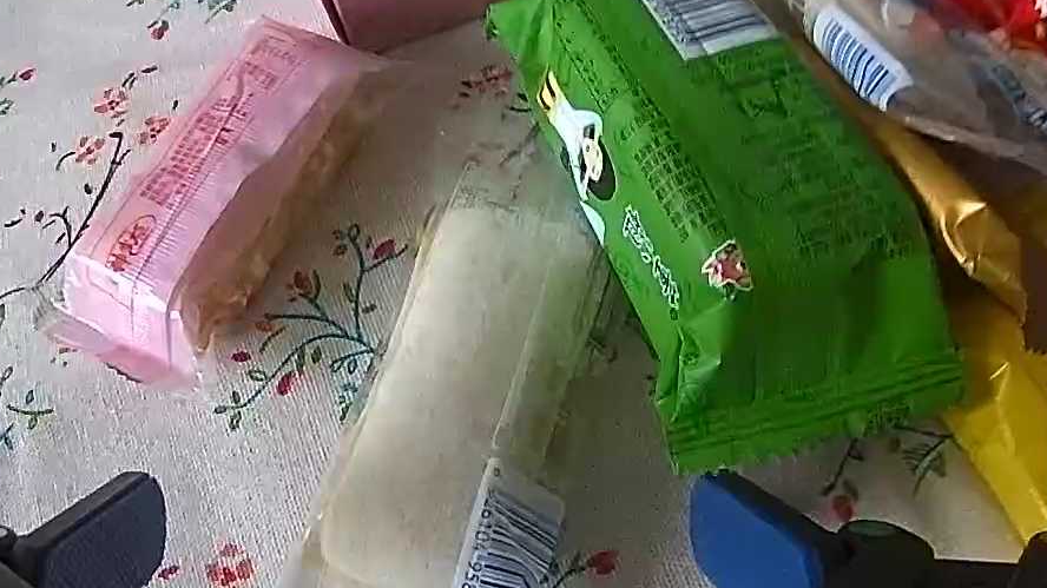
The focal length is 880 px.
Suppose the pink wafer pack leans over sideways onto the green packet at pixel (718,207). Which side of the pink wafer pack should be propped, right or left, camera's view? -> Right.
To set a block down between the green packet at pixel (718,207) and the pink wafer pack in the image, which side of the pink wafer pack should it go on, right or left? -> Right.
